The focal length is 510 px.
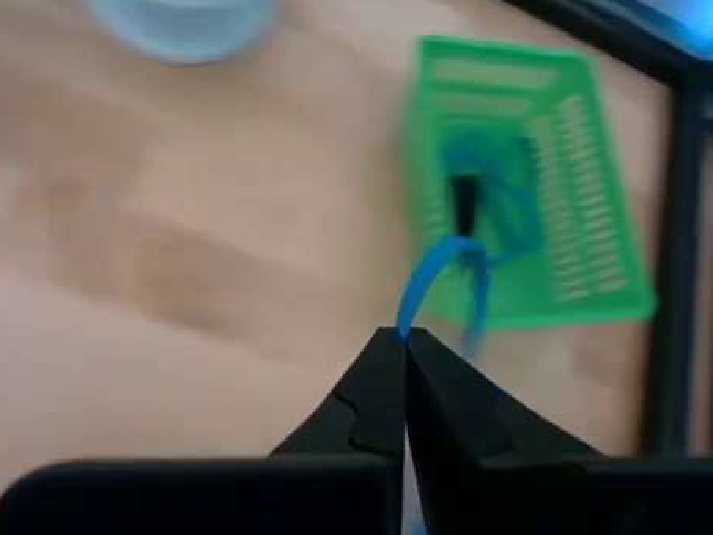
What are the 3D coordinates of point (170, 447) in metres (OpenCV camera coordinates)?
(-0.084, 0.082, 0.232)

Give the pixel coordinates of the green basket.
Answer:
[528, 184]

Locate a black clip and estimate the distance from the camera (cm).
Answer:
[465,197], 30.5 cm

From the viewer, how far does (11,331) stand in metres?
0.23

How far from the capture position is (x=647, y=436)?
0.30 meters

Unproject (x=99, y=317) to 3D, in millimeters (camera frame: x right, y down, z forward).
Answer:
(-119, 23, 237)

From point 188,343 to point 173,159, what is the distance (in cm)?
9.6

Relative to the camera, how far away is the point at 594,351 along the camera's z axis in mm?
310

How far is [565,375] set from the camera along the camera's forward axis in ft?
0.98

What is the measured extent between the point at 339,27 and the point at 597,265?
0.685ft

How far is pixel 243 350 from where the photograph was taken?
25.2 cm

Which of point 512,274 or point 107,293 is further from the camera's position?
point 512,274

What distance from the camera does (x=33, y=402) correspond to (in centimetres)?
22.1

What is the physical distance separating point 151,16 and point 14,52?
2.74 inches

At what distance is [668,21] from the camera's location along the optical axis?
1.250 feet

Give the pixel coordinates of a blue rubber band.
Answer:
[441, 280]

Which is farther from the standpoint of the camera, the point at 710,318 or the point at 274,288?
the point at 710,318

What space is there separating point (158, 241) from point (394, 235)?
0.12 m

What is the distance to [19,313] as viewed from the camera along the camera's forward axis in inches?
8.97
